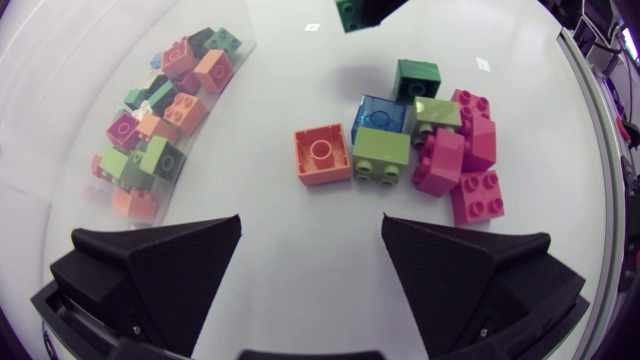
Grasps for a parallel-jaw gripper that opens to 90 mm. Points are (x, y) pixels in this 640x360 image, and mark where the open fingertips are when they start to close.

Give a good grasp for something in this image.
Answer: [[301, 124], [393, 212]]

